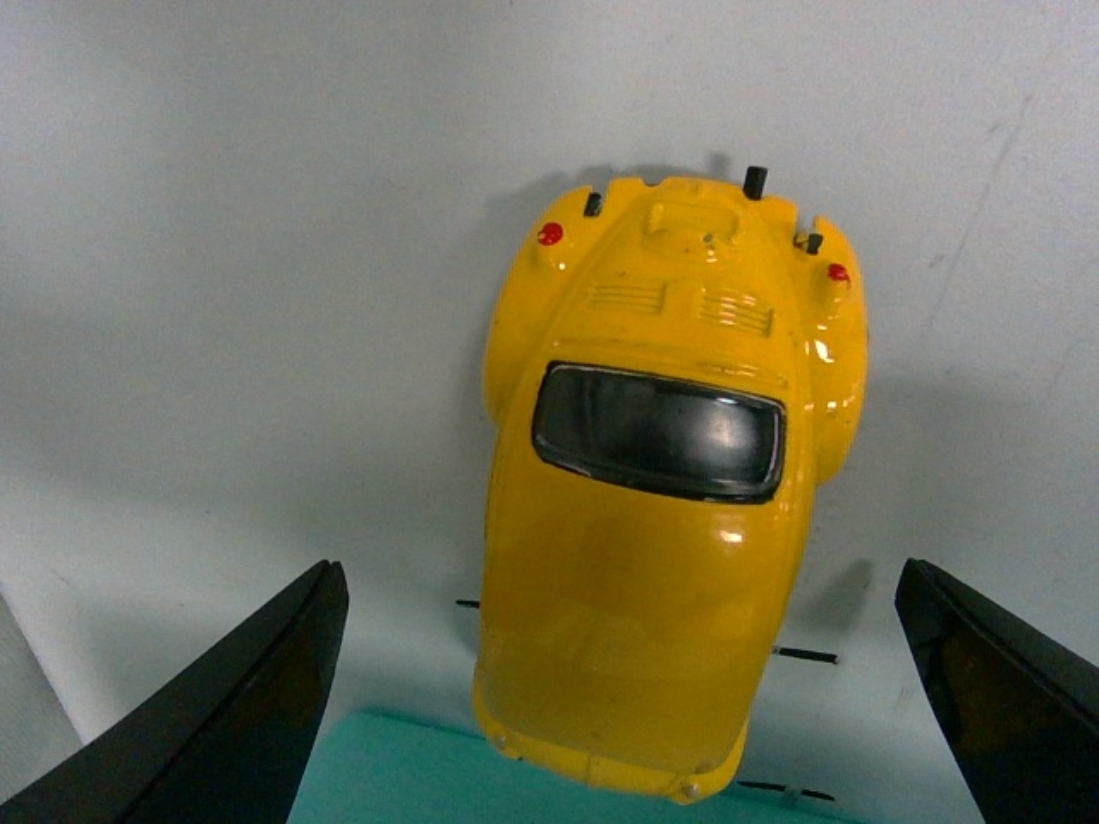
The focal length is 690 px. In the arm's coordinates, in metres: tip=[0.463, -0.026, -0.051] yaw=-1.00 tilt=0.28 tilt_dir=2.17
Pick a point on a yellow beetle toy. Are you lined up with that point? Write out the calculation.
Yellow beetle toy: pixel (660, 514)
Spot straight below the gripper: (609, 566)
Gap right in the image ≈ 0.007 m
Gap up in the image ≈ 0.023 m
Image right, in the arm's axes = (cos(yaw), sin(yaw)) = (cos(-1.00), sin(-1.00)) = (0.540, -0.841)
Image up, in the arm's axes = (-sin(yaw), cos(yaw)) = (0.841, 0.540)
Move = gap right * image right + gap up * image up = 0.007 * (0.540, -0.841) + 0.023 * (0.841, 0.540) = (0.023, 0.007) m
New position = tip + move = (0.463, -0.026) + (0.023, 0.007) = (0.486, -0.019) m
Length of the move = sqrt(0.023^2 + 0.007^2) = 0.024 m
Lined up (within 0.02 m)? 0.024 >= 0.02, so no
